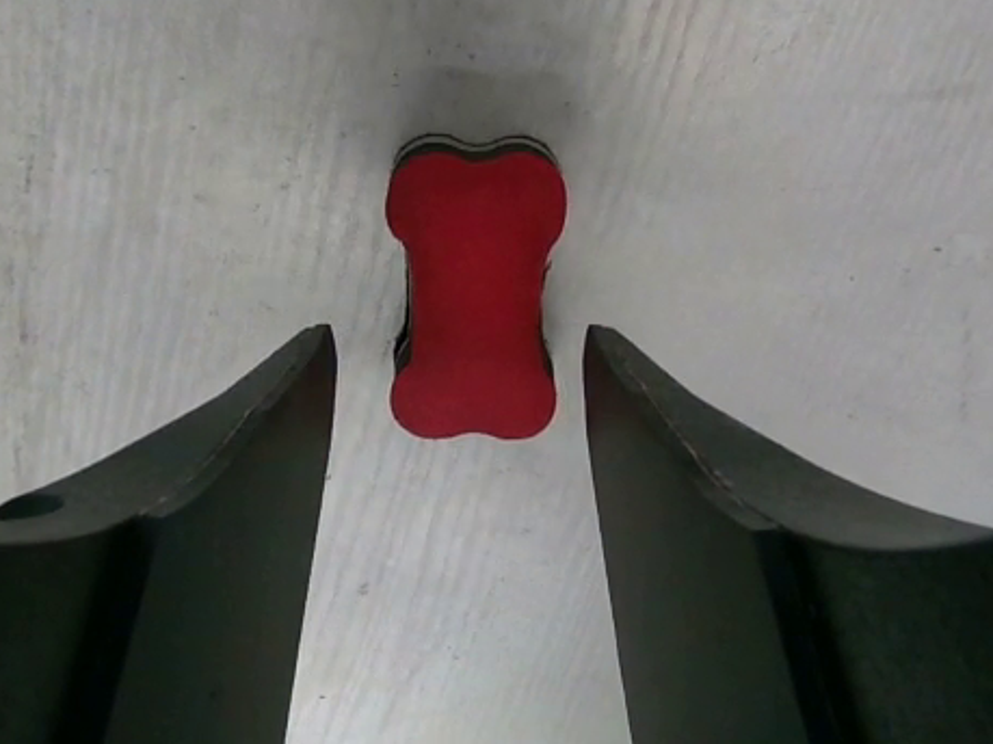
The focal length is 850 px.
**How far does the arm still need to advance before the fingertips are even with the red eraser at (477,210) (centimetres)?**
3.6 centimeters

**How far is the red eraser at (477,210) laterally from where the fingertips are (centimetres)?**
0.4 centimeters right

